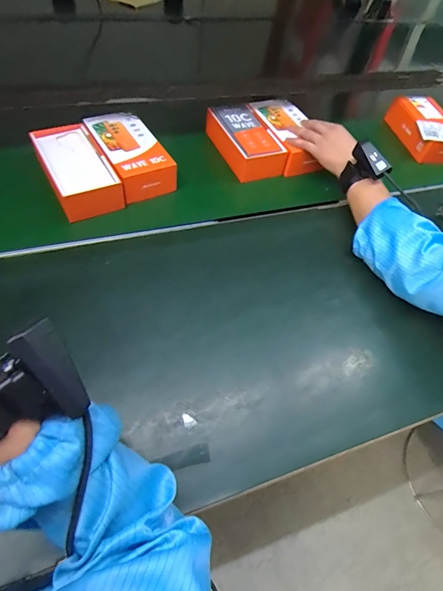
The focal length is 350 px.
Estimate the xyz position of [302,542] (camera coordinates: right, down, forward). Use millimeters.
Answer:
(224, 684, 961)

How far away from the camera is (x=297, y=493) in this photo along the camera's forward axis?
3.535 ft

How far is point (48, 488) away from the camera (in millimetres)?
226

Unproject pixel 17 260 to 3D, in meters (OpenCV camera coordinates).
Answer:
(-0.306, -0.053, 0.520)

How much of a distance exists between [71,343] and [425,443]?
3.874 feet

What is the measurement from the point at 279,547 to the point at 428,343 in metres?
0.75

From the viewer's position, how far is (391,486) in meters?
1.07

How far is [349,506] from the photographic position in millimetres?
1048

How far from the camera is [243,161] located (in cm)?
63.5

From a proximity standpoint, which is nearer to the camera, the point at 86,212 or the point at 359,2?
the point at 86,212

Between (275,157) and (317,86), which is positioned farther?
(317,86)

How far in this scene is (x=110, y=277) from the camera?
1.658 ft

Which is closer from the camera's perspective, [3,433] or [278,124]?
[3,433]

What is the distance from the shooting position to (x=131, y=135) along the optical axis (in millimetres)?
634

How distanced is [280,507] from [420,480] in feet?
1.46

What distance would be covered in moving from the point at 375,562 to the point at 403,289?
869mm

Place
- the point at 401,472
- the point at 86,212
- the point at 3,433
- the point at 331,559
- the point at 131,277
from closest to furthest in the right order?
the point at 3,433
the point at 131,277
the point at 86,212
the point at 331,559
the point at 401,472

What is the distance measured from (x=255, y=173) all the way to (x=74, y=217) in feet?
1.10

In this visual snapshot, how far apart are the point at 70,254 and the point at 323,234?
1.421 feet

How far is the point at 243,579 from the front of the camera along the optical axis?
90.8 cm

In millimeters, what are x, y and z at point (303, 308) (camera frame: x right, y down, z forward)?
(129, 20, 545)

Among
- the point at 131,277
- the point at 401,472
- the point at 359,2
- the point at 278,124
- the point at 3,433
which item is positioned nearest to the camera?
the point at 3,433

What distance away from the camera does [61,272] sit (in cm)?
50.4
